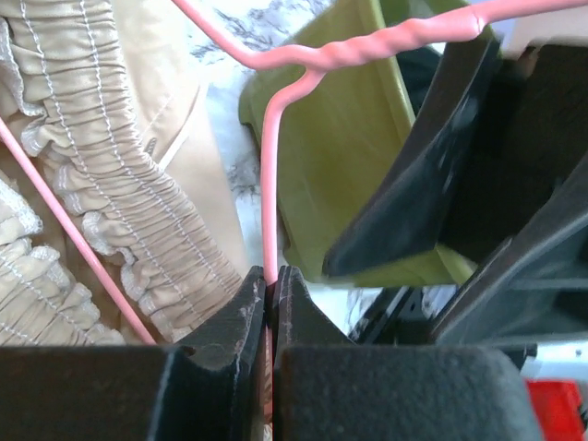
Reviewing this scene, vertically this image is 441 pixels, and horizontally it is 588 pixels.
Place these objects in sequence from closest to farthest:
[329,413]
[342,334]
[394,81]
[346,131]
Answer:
[329,413] → [342,334] → [394,81] → [346,131]

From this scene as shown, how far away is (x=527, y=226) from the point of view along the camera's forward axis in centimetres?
12.7

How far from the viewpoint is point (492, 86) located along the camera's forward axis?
6.85 inches

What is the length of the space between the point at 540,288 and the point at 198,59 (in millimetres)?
333

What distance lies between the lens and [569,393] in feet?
2.284

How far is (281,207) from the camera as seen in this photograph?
0.373m

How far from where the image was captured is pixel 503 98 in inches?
6.77

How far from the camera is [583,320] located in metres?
0.148

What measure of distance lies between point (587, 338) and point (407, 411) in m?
0.156

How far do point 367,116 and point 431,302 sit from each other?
36.3cm

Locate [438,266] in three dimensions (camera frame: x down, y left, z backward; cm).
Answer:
(3.3, -10.3, -28.5)

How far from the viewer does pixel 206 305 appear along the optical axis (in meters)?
0.185

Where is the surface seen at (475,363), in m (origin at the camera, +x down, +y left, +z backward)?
(0.012, -0.015, -0.033)

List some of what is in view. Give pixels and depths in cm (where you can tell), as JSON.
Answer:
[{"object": "gathered waist", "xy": [86, 175]}, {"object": "green bin", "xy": [335, 175], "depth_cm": 31.7}, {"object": "pink wire hanger", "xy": [345, 53]}]

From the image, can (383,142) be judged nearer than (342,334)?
No

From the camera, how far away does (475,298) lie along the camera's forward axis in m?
0.121

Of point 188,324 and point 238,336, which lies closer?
point 238,336

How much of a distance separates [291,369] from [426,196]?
0.155 metres
